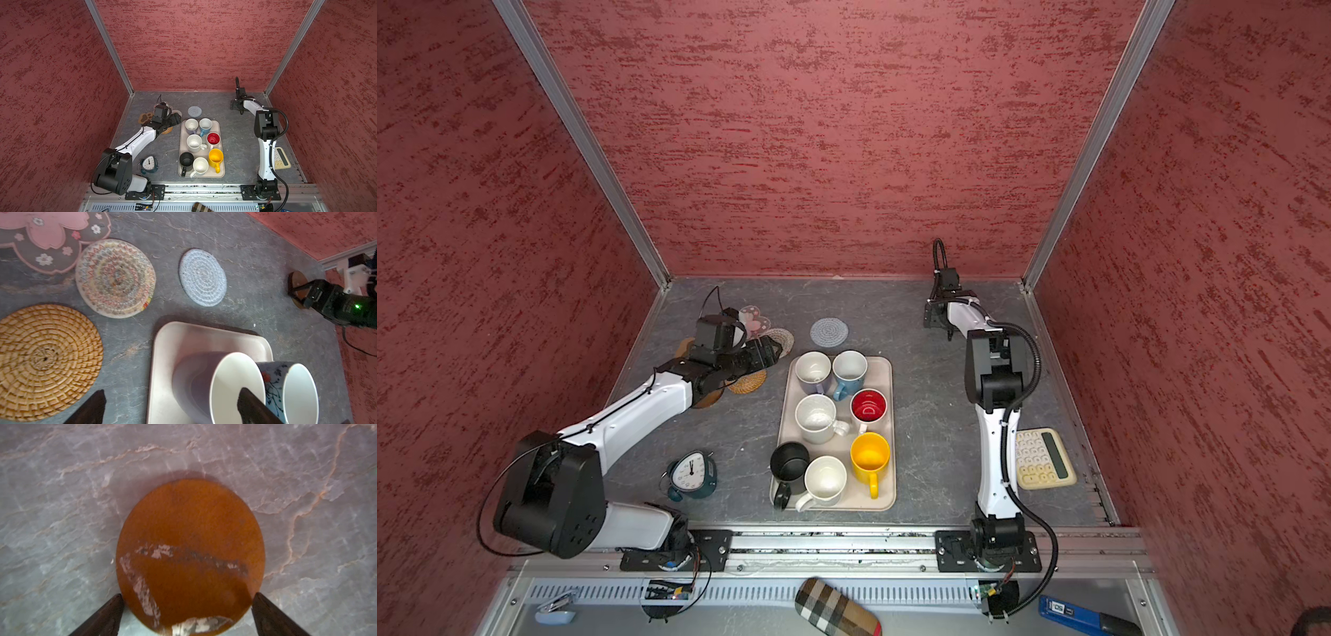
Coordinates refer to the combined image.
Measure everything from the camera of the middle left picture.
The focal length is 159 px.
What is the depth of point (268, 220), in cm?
47.9
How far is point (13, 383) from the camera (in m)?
0.150
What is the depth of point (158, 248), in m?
0.266
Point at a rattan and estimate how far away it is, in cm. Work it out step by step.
Position in the image: (37, 361)
Opposite edges: (5, 317), (69, 407)
Span in pixels = sqrt((69 - 5)^2 + (407 - 317)^2) = 110 px
Physical span ≈ 10.6 cm
Depth = focal length * physical span / span in pixels = 159 * 10.6 / 110 = 15.3 cm
